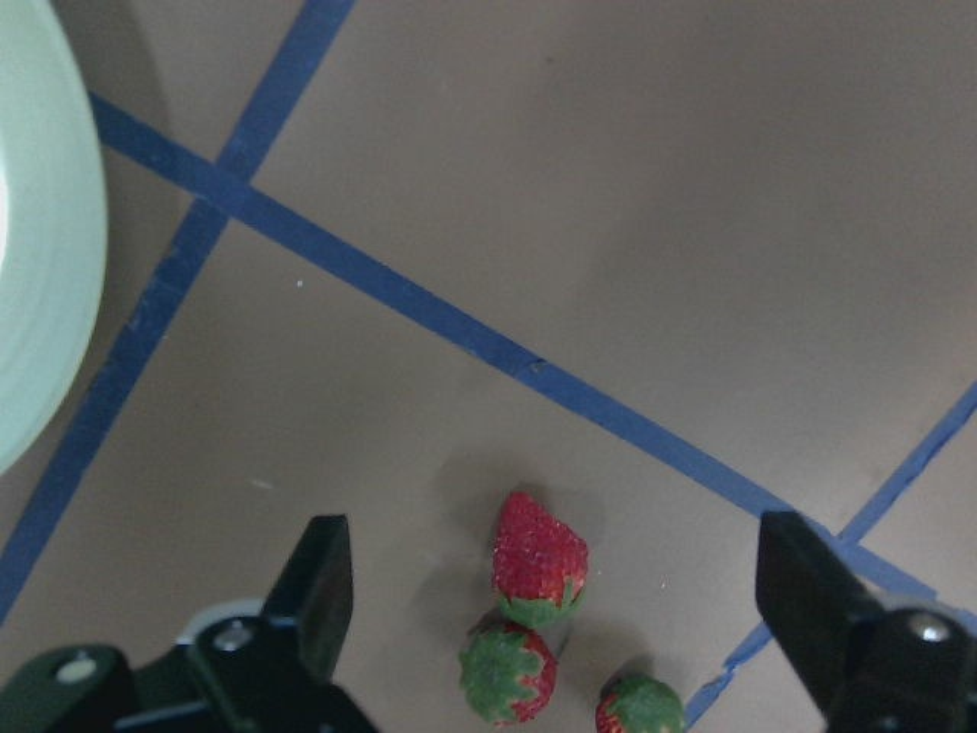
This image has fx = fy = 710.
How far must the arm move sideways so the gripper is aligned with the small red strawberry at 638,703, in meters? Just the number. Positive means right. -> 0.035
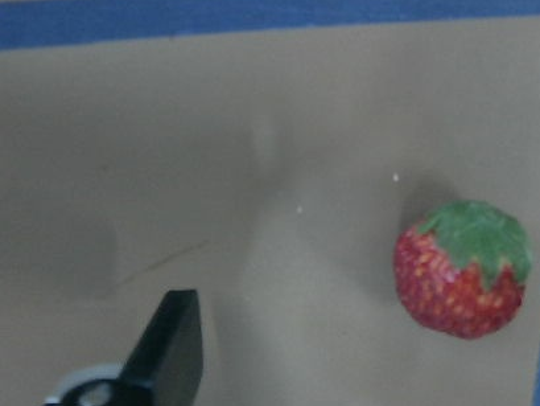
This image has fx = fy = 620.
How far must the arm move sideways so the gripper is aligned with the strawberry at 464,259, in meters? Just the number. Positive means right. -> 0.019
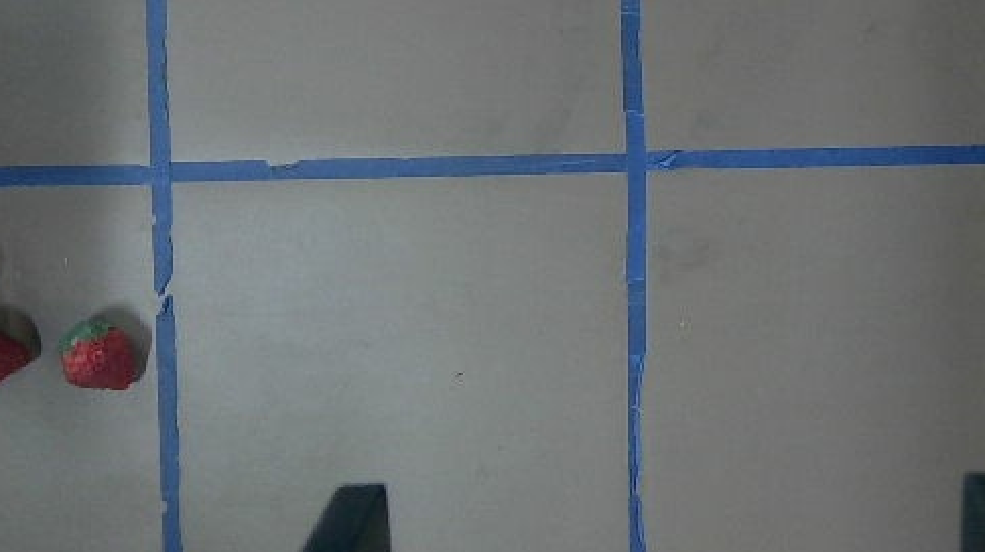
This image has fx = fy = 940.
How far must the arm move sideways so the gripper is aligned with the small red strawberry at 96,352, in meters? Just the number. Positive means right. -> -0.262
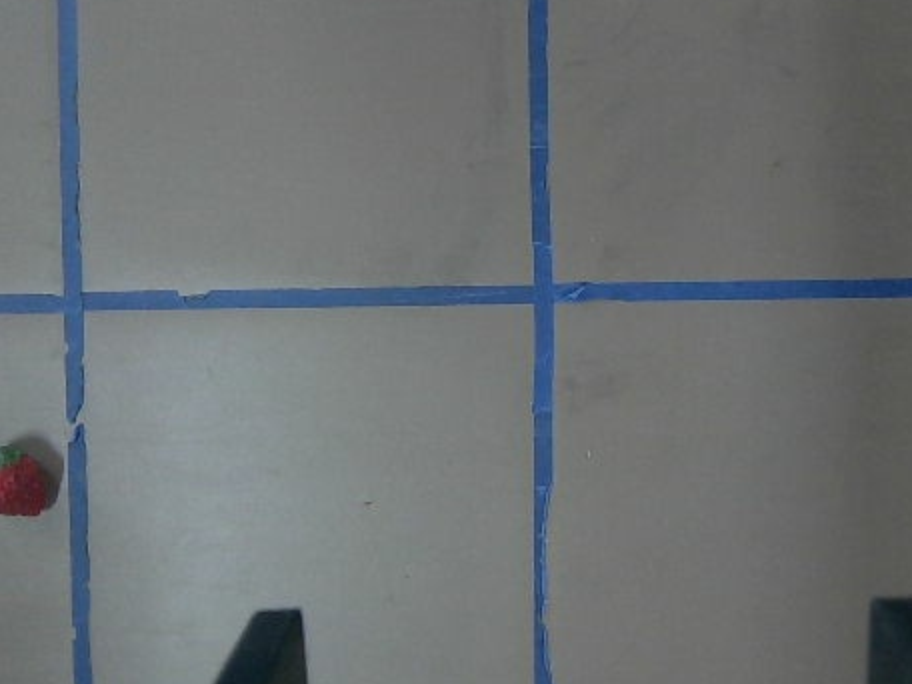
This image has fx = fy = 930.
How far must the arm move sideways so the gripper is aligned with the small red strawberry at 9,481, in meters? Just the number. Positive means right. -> -0.266
